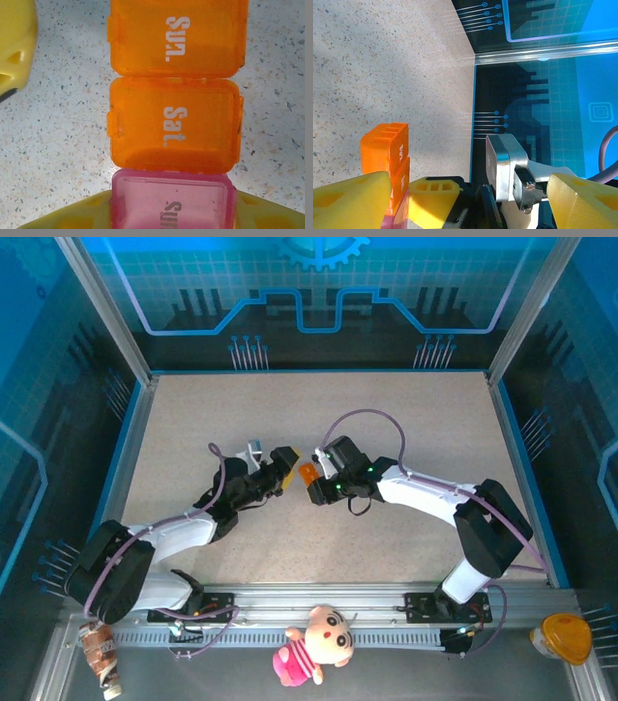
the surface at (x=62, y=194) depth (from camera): 21.6 cm
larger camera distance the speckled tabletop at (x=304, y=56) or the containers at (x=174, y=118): The speckled tabletop
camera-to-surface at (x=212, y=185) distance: 7.1 cm
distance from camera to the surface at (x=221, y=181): 7.1 cm
